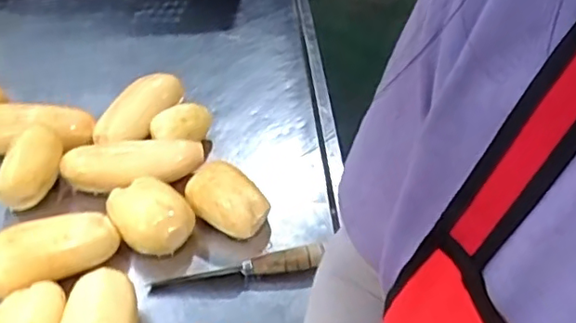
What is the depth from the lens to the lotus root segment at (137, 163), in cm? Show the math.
Edges: (60, 173), (204, 155)
Physical size parallel to the image plane ≈ 18.9 cm
Size in pixels = √((204 − 60)² + (173 − 155)²) = 145 px
Focal length ≈ 600 px
Distance = focal length × physical size ÷ size in pixels = 600 × 18.9 ÷ 145 = 78.2 cm
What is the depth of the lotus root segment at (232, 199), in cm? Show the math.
Edges: (193, 174), (263, 225)
Physical size parallel to the image plane ≈ 10.7 cm
Size in pixels = √((263 − 193)² + (225 − 174)²) = 87 px
Distance = focal length × physical size ÷ size in pixels = 600 × 10.7 ÷ 87 = 73.8 cm
